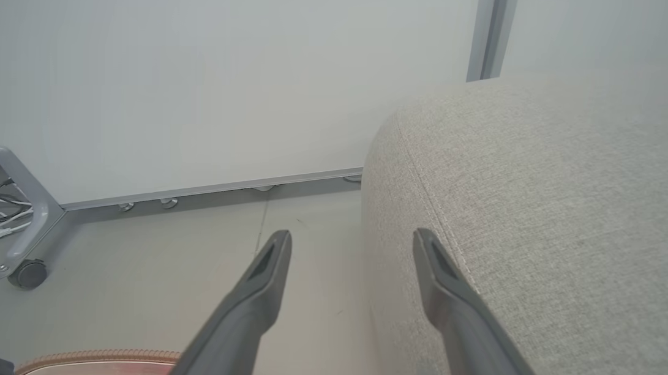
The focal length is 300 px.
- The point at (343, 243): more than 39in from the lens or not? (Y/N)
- N
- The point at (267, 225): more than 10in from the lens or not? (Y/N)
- Y
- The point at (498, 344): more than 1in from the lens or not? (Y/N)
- Y
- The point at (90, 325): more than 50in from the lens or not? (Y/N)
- N
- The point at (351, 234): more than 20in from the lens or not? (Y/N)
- Y
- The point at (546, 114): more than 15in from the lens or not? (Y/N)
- N
